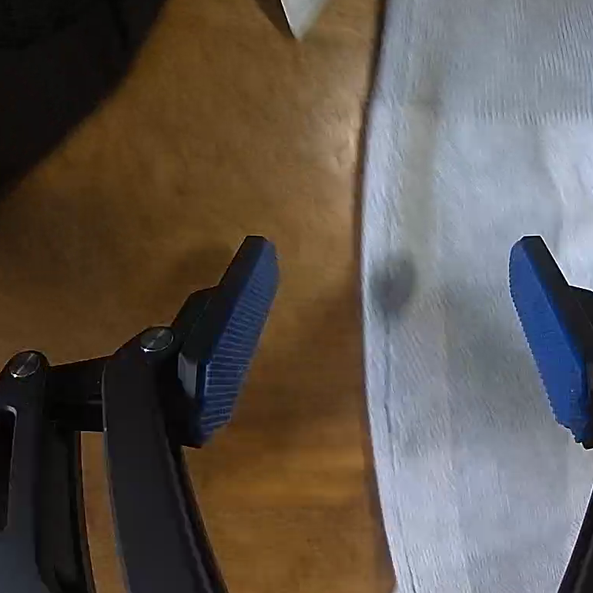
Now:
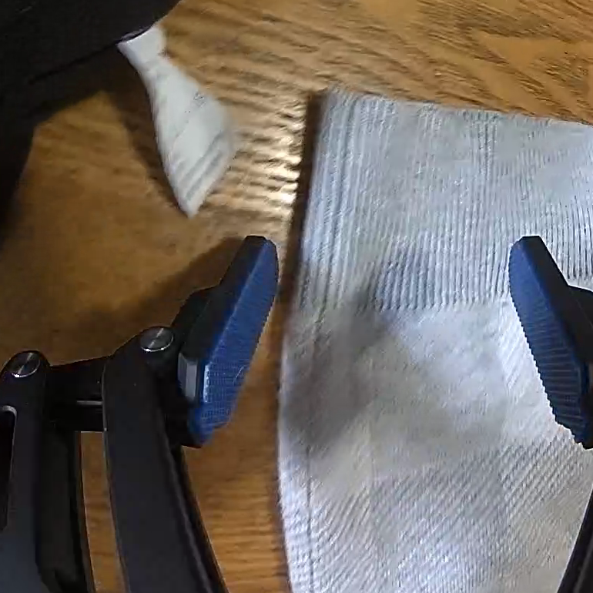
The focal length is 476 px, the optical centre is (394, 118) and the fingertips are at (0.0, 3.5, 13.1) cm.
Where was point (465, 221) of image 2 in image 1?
[513, 52]
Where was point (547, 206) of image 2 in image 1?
[581, 50]
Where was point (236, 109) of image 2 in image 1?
out of view
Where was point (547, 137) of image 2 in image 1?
out of view
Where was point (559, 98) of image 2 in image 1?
out of view
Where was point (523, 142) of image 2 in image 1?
out of view
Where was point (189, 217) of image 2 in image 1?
[296, 39]
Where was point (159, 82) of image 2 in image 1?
out of view
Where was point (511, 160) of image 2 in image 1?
[548, 11]
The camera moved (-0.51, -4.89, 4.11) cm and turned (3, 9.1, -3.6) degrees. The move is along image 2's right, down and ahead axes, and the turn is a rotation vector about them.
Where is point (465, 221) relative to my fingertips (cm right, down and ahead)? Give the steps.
In image 1: (513, 52)
Lens distortion: small
With the camera's turn undone = (513, 52) rotated by (-3, -9.1, 3.6) degrees = (438, 84)
Disparity in y = 84 - 221 = -137 px
Pixels from centre = 84 - 118 = -34 px
Depth = (focal length * move down - pixels from centre * move ahead) / disparity = (476 * (-4.89) - (-34) * 4.11) / (-137) = (-2327.64 - (-139.74)) / (-137) = -2187.9 / (-137) = 16.0 cm
Right of the camera = (x - centre x) * depth / focal length = (465 - 394) * 16.0 / 476 = 2.4 cm
Down from the camera = (y - centre y) * depth / focal length = (221 - 118) * 16.0 / 476 = 3.5 cm
Offset = (right, down, depth) - fingertips = (2.4, 3.5, 16.0) - (0.0, 3.5, 13.1) = (2.4, 0.0, 2.9) cm
Between the fingers? no
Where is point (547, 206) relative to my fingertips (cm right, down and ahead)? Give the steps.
In image 1: (581, 50)
Lens distortion: too large to triangulate
Depth by eye ≈ 16.9 cm
Right of the camera ≈ 5.7 cm
Down from the camera ≈ 3.3 cm
Offset = (right, down, depth) - fingertips = (5.7, 3.3, 16.9) - (0.0, 3.5, 13.1) = (5.7, -0.2, 3.8) cm
Between the fingers? no
